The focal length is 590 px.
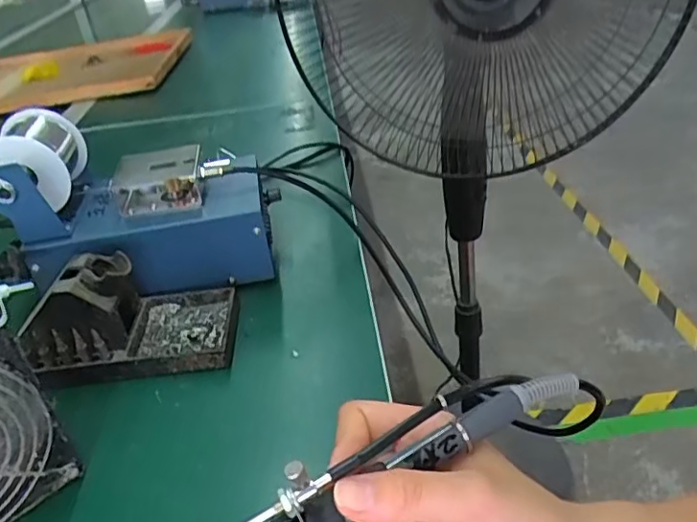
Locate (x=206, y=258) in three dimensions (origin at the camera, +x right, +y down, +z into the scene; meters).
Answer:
(-0.112, -0.002, 0.459)

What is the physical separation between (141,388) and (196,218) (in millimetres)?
132

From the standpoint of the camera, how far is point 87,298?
38.3cm

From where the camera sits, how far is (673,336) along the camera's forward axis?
4.728 feet

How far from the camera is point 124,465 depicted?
336 millimetres

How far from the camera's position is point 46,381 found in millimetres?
394

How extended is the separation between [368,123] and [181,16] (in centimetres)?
163.0

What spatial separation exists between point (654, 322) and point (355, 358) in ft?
4.428

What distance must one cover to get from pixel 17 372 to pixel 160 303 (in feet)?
0.547

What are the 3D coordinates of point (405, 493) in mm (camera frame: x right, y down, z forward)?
(21, 88, 221)

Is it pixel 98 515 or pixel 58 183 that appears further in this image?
pixel 58 183

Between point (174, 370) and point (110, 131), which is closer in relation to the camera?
point (174, 370)

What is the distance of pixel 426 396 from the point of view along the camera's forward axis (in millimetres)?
1565

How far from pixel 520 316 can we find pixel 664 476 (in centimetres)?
50.0

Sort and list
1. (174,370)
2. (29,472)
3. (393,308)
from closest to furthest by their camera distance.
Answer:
(29,472) < (174,370) < (393,308)

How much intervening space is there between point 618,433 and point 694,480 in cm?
15.4

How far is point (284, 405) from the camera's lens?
373 millimetres

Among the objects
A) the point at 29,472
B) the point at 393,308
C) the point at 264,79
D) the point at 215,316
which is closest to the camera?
the point at 29,472

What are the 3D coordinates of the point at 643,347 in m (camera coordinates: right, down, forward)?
(0.716, 0.209, 1.424)

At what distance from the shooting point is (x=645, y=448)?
3.916 ft

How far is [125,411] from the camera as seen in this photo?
37.0cm

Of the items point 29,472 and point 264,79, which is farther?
point 264,79

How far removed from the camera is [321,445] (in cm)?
35.1
